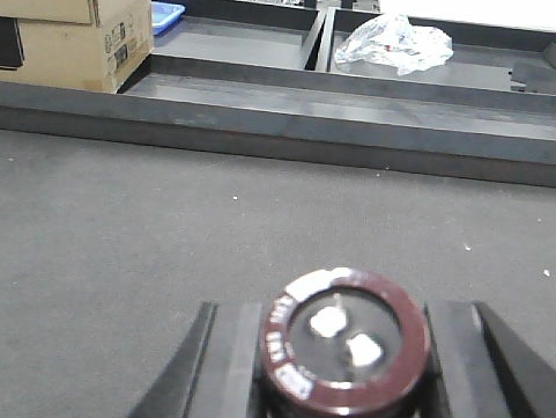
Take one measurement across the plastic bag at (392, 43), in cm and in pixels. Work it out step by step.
Real size: about 27.1 cm
Edges: (349, 36), (452, 54)
Size in the image = sqrt((452 - 349)^2 + (54 - 36)^2) = 105 px
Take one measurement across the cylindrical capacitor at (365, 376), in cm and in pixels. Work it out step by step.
Real size: about 2.5 cm
Edges: (265, 376), (421, 376)
Size in the image = 421 - 265 = 156 px
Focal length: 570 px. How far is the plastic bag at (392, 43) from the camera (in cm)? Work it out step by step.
Distance from the camera = focal length * real size / size in the image = 570 * 27.1 / 105 = 147.1 cm
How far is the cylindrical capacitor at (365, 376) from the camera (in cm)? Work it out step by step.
Distance from the camera = focal length * real size / size in the image = 570 * 2.5 / 156 = 9.1 cm
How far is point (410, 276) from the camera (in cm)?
65.7
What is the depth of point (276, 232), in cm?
70.0
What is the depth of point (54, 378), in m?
0.493
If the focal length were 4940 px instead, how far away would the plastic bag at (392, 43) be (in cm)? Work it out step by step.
Distance from the camera = focal length * real size / size in the image = 4940 * 27.1 / 105 = 1275.0 cm
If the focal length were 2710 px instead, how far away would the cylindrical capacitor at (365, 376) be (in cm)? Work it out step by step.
Distance from the camera = focal length * real size / size in the image = 2710 * 2.5 / 156 = 43.4 cm
